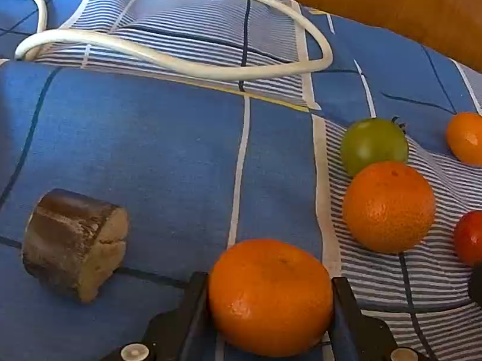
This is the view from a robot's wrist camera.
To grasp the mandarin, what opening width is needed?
3.7 centimetres.

